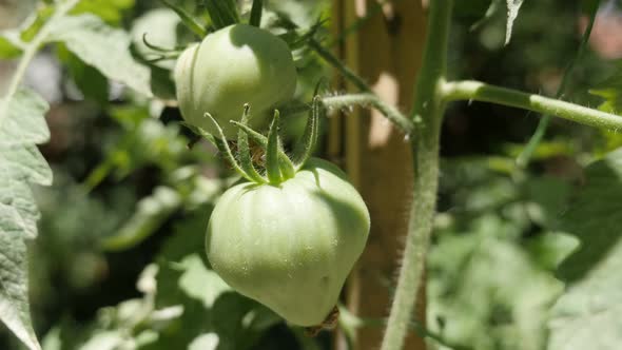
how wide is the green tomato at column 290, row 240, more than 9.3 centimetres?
No
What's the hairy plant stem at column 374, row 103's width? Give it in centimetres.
Roughly 0.4 centimetres
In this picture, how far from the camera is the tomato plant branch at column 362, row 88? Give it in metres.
Roughly 0.448 metres
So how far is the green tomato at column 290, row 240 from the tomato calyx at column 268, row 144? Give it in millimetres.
Roughly 34 millimetres
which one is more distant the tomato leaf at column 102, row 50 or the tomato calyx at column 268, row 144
The tomato leaf
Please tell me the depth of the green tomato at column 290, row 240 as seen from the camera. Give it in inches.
Roughly 14.7 inches
